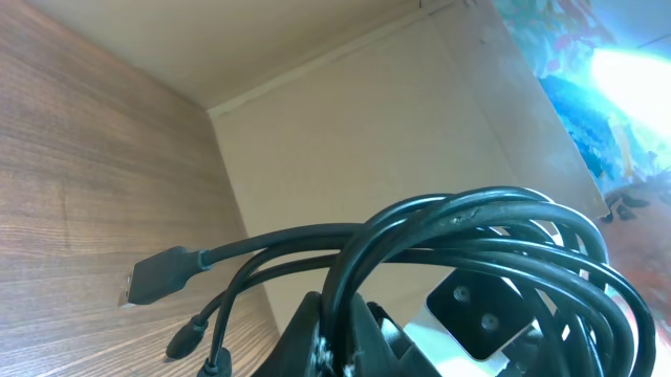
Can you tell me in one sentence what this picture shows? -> A coiled bundle of black cables with several connector ends is in front of the camera, with a wood-grain surface, a beige panel and a colourful patterned area behind it.
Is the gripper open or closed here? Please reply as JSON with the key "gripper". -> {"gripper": "closed"}
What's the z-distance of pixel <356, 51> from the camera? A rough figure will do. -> 0.88 m
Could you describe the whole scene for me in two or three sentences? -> The view is tilted, with a brown wood-grain surface on the left and a large beige panel in the middle. A looped bundle of black cables fills the lower right, and its connector ends stick out to the left. At the upper right there is a bright light against a colourful blue, green and reddish pattern.
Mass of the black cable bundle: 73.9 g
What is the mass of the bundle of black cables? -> The black cable bundle has a mass of 73.9 g.
